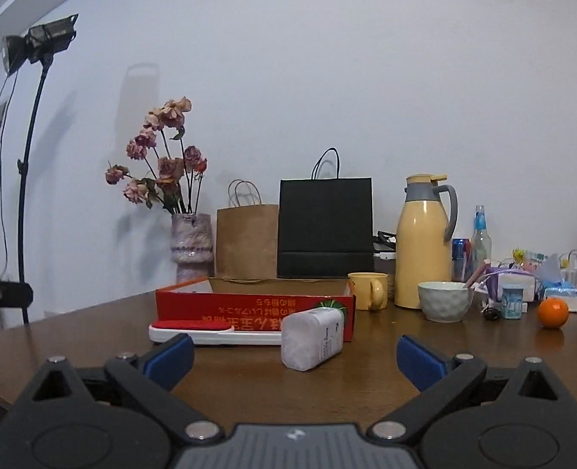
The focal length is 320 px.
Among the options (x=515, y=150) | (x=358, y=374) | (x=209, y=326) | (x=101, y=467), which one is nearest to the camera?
(x=101, y=467)

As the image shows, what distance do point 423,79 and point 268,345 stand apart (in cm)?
94.7

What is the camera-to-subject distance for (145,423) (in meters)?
0.052

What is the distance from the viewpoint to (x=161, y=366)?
9.6 centimetres

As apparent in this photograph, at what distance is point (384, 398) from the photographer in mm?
266

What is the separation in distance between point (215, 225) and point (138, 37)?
0.995m

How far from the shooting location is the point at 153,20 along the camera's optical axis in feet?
3.665

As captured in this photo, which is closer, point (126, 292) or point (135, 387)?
point (135, 387)

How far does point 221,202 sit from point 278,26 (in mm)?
693

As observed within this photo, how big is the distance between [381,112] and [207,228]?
2.120 ft

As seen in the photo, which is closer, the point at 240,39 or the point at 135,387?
the point at 135,387

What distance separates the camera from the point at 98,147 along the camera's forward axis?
1.131 metres

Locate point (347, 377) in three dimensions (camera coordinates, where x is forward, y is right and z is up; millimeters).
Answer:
(321, 65, -157)

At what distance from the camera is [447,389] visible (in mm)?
65

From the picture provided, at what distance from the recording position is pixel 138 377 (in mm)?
71

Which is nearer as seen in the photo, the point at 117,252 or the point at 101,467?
the point at 101,467

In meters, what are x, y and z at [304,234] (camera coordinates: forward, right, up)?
(0.848, 0.041, 0.000)

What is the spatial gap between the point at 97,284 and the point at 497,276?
4.405 feet

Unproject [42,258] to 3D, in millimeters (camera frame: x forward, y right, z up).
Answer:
(1185, -1177, -86)

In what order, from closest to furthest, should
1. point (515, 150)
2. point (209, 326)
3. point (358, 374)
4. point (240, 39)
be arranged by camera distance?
1. point (358, 374)
2. point (209, 326)
3. point (515, 150)
4. point (240, 39)

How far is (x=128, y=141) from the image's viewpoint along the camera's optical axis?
1099 mm

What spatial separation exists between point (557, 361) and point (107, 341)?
652 millimetres

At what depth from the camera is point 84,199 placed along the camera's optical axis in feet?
3.727
